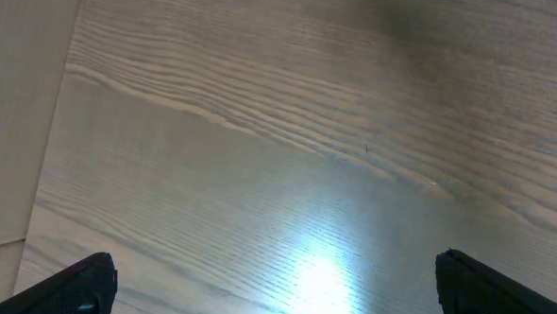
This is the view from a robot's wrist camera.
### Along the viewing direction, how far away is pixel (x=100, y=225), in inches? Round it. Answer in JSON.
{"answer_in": 16}

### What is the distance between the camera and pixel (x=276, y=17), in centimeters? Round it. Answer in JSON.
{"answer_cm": 35}

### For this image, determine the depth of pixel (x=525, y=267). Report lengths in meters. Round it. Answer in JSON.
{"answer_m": 0.29}

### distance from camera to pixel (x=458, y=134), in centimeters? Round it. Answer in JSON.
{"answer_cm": 30}

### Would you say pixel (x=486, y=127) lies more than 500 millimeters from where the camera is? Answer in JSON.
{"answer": false}

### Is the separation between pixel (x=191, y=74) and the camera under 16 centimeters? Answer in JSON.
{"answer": false}

